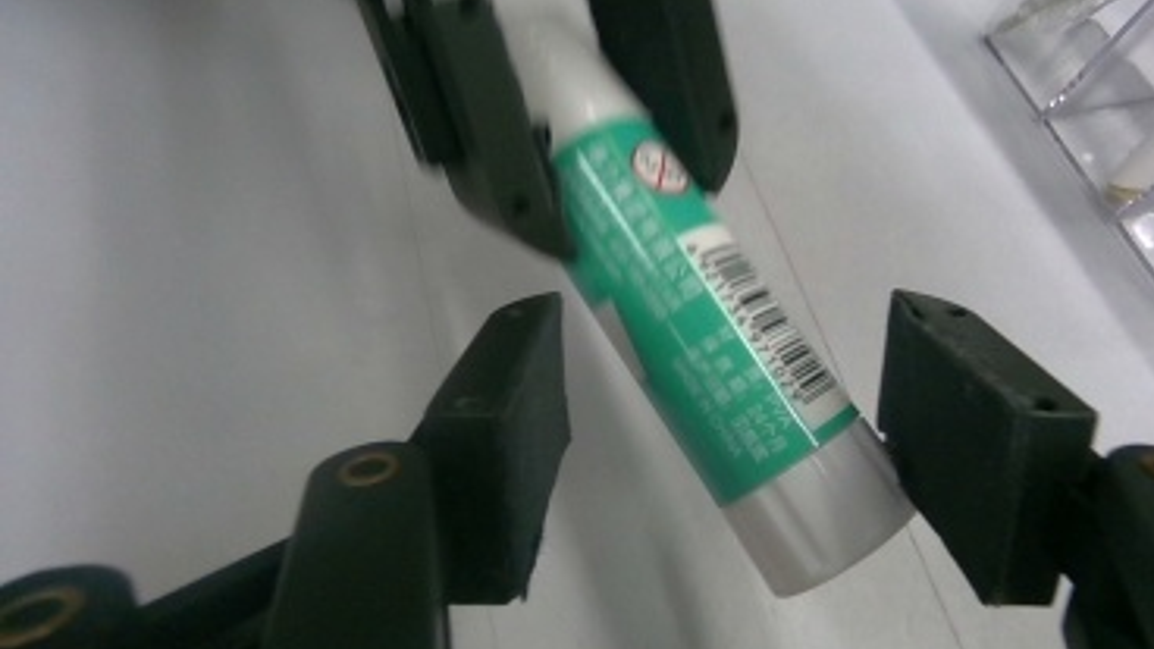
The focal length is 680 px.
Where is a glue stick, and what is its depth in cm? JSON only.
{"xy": [763, 421], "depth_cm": 9.2}
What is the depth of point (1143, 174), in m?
0.20
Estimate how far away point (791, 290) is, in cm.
17.9
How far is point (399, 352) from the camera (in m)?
0.15
